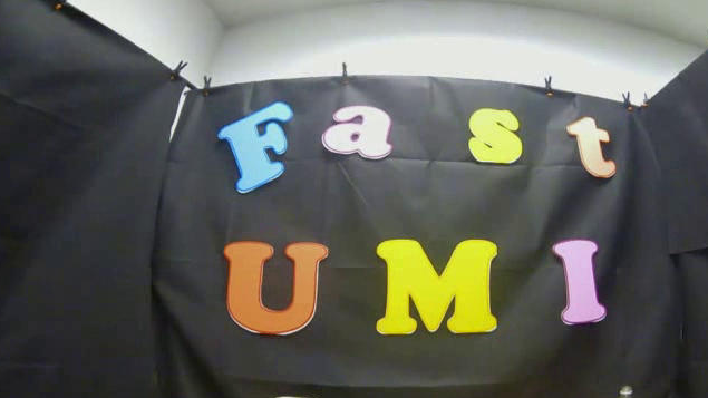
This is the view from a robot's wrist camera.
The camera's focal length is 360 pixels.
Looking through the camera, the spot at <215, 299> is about 95 centimetres away.
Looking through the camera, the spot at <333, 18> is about 222 centimetres away.
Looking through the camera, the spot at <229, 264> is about 100 centimetres away.
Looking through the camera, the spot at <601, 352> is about 77 centimetres away.
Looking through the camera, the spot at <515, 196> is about 101 centimetres away.
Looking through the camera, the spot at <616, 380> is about 72 centimetres away.
